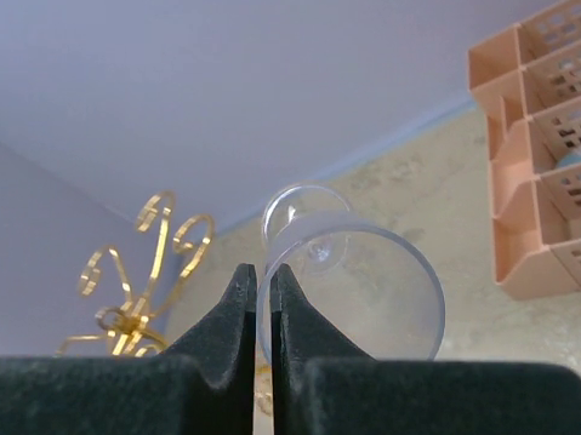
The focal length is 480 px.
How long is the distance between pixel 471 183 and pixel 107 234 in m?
0.75

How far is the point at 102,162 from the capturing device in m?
0.93

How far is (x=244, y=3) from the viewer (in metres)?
0.65

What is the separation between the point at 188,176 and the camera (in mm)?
942

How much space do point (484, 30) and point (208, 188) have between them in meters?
0.56

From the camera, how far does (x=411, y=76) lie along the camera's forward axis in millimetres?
716

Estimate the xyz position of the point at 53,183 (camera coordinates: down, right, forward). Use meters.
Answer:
(-0.071, -0.494, 0.970)

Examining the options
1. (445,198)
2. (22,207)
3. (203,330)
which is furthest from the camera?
(22,207)

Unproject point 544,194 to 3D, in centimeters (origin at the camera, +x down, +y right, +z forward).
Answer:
(-2.2, 24.7, 47.3)

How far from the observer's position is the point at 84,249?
968 millimetres

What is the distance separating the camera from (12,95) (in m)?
0.81

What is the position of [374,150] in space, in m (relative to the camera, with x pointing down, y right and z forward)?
(-0.112, 0.140, 0.812)

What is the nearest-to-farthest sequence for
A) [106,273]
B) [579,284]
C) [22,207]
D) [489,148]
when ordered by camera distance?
[579,284]
[489,148]
[22,207]
[106,273]

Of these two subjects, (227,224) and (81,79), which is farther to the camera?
(227,224)

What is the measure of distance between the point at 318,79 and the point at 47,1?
40.9 centimetres

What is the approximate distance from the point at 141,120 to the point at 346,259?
722 mm

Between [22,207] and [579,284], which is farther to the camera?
[22,207]

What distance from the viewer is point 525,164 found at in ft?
1.82

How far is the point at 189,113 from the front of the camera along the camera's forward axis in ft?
2.67

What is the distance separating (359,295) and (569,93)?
51.2 centimetres

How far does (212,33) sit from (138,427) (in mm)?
722

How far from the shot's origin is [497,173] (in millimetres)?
568
